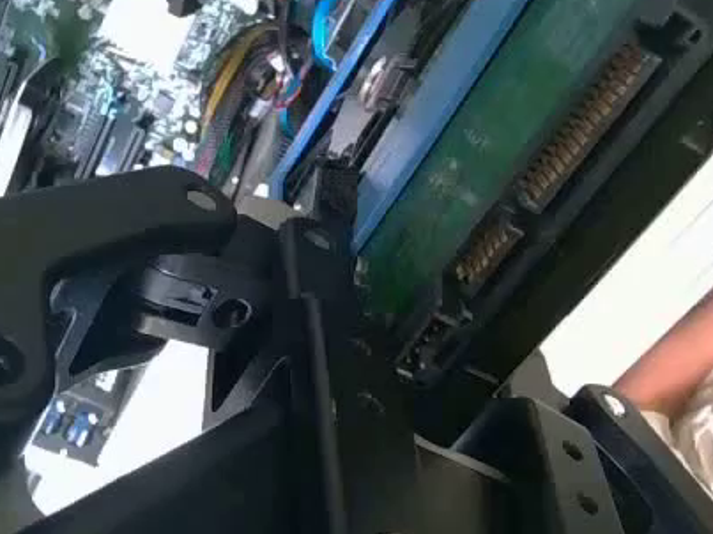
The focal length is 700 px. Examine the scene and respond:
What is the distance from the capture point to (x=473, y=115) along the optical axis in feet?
0.38

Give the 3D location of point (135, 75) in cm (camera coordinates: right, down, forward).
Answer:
(-13.4, -11.6, 42.1)

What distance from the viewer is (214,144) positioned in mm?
369

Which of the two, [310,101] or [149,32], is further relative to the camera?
[149,32]

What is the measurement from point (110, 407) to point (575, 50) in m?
0.40

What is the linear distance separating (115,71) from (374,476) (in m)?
0.40

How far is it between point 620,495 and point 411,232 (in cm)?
5.2

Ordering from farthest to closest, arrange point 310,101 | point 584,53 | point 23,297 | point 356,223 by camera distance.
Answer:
1. point 310,101
2. point 356,223
3. point 584,53
4. point 23,297

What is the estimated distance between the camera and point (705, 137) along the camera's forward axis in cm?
8.7

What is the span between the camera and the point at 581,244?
0.314 feet

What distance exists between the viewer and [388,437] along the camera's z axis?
0.256 ft

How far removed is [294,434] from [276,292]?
3.0 centimetres

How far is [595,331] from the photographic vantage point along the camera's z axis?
0.56m

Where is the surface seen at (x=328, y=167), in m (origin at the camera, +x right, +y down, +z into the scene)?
(-0.006, -0.021, 0.144)

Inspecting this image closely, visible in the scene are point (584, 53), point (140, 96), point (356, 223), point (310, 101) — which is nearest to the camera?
point (584, 53)

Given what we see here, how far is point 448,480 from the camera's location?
87 millimetres

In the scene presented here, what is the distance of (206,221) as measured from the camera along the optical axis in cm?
10.3

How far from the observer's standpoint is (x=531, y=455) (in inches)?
3.61

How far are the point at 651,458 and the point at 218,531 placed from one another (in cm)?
6.9

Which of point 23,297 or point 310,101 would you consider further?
point 310,101

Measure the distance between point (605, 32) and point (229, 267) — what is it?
0.06 metres

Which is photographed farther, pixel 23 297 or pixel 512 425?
pixel 512 425

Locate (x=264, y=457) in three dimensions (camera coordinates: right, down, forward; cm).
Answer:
(-1.0, 2.1, 7.7)
